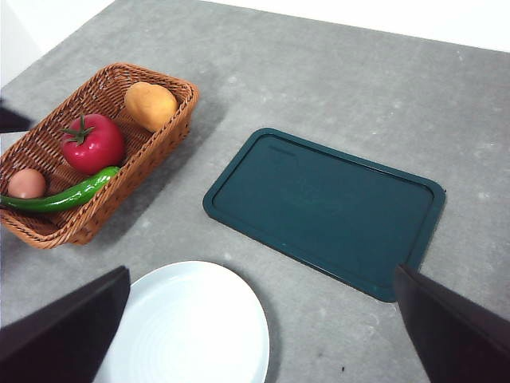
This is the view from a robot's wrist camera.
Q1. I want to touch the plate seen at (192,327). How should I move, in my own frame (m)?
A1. 0.073 metres left, 0.201 metres down, 0.198 metres forward

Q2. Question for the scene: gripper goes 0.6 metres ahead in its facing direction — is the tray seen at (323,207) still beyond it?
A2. No

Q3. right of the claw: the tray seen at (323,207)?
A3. Yes

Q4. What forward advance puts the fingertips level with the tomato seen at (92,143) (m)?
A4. 0.367 metres

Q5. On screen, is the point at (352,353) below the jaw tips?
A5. Yes

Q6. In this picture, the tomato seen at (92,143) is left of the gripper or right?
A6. Left

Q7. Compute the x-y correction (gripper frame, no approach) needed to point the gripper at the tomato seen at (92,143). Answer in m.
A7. 0.224 metres left, 0.043 metres down

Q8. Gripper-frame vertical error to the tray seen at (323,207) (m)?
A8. 0.108 metres down

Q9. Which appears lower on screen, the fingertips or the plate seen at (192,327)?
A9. The plate seen at (192,327)

